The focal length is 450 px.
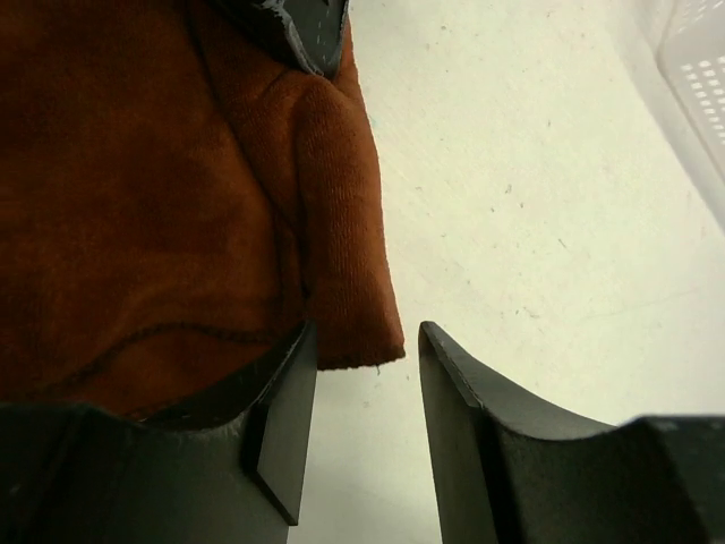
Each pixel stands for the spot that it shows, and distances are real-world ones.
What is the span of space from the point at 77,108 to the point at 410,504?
0.767 ft

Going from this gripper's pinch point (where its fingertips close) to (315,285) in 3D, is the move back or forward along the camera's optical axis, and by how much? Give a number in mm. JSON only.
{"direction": "forward", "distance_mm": 26}

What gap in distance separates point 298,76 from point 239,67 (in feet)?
0.073

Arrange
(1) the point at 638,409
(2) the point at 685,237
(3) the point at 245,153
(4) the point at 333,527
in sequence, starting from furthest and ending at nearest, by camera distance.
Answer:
(2) the point at 685,237, (1) the point at 638,409, (4) the point at 333,527, (3) the point at 245,153

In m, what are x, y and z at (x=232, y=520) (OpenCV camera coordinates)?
(-0.021, 0.037, 0.068)

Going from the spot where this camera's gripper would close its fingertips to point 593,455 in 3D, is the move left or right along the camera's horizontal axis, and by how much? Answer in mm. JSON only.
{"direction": "right", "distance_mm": 22}

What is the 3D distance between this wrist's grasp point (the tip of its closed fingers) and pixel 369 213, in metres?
0.052

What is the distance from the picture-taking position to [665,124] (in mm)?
392

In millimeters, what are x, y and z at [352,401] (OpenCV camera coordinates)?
(-9, 60, 219)

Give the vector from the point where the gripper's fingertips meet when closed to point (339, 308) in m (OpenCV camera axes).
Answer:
(-0.011, -0.007, 0.021)

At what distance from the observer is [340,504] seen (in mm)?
215

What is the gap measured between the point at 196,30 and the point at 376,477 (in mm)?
216

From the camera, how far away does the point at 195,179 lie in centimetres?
16.7

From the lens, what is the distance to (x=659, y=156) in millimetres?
386

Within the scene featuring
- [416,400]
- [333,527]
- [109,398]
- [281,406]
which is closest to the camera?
[281,406]

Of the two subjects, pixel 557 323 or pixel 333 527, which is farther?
pixel 557 323

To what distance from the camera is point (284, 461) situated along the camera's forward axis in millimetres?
97

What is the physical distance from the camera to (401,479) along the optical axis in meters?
0.235

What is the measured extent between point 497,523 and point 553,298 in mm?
261

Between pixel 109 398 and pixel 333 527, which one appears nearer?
pixel 109 398

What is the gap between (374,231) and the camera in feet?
0.585

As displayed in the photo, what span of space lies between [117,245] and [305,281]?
0.069 meters

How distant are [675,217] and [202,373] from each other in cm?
42.2

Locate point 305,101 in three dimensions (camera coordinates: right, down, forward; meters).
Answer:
(-0.026, -0.069, 0.173)

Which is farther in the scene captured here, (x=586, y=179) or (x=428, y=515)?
(x=586, y=179)

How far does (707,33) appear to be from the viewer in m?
0.341

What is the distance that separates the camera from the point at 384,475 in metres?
0.229
